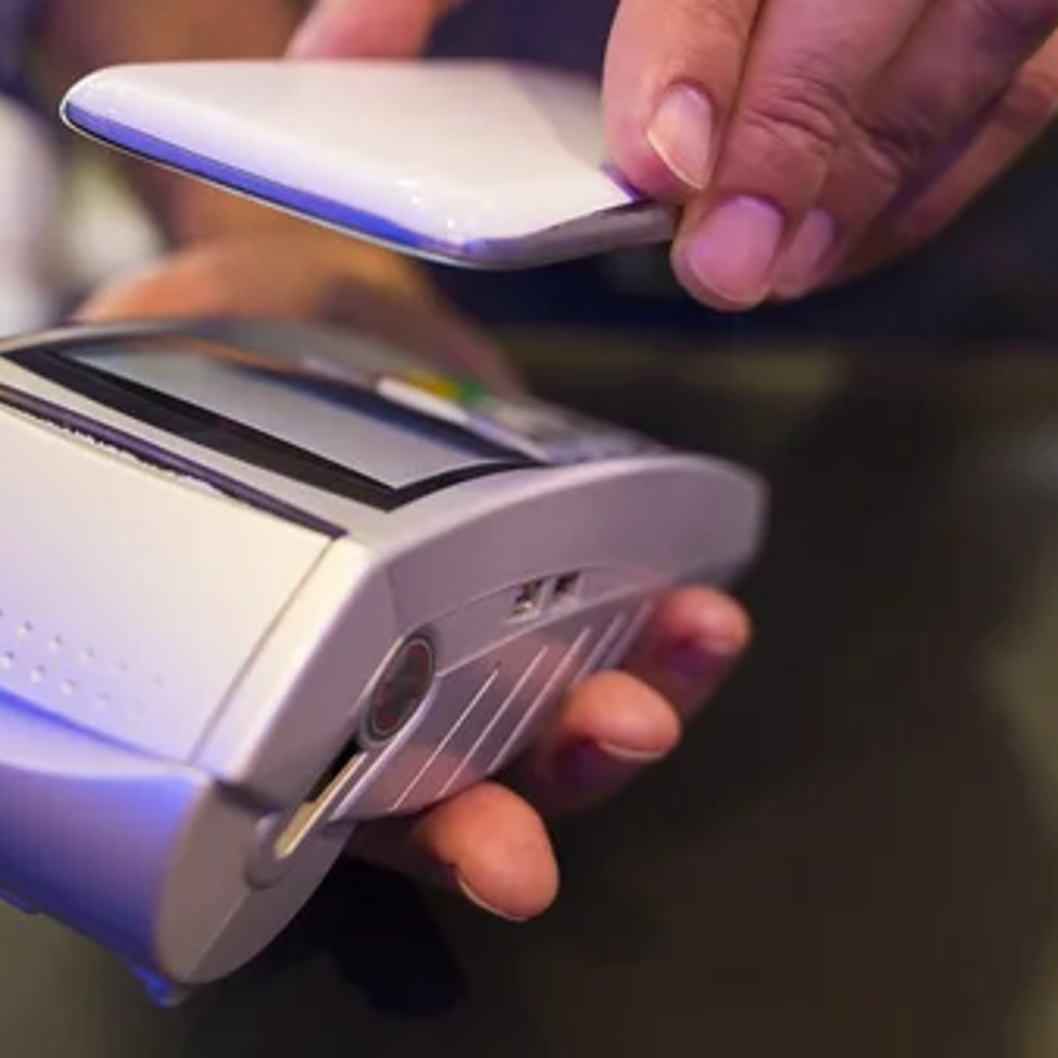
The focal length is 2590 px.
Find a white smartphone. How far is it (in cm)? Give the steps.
Pixel: (386, 148)
Edges: (67, 98), (674, 211)
Apparent size = √((674 - 67)² + (211 - 98)²) = 617 px
Real size ≈ 8.6 cm
Distance = focal length × real size / apparent size = 2590 × 8.6 / 617 = 36.1 cm
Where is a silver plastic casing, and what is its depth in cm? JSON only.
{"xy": [198, 611], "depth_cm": 32.7}
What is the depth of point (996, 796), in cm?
41.3
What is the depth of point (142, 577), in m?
0.331
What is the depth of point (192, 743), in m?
0.318
